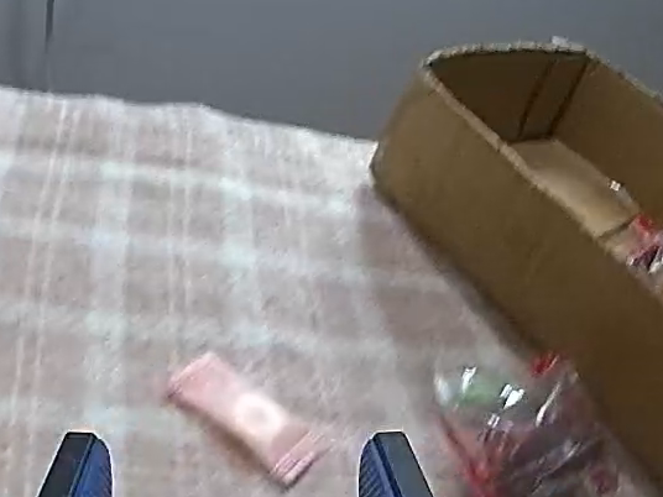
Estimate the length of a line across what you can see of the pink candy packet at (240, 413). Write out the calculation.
Physical size ≈ 4.9 cm
Edges: (182, 369), (309, 465)
Size in pixels = √((309 − 182)² + (465 − 369)²) = 159 px
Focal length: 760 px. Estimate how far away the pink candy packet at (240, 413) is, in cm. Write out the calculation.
Depth = focal length × physical size ÷ size in pixels = 760 × 4.9 ÷ 159 = 23.4 cm
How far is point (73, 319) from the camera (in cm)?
23.6
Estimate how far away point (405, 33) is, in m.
0.739
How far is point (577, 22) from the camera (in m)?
0.739
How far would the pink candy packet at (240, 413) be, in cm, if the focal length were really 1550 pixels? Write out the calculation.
Depth = focal length × physical size ÷ size in pixels = 1550 × 4.9 ÷ 159 = 47.8 cm
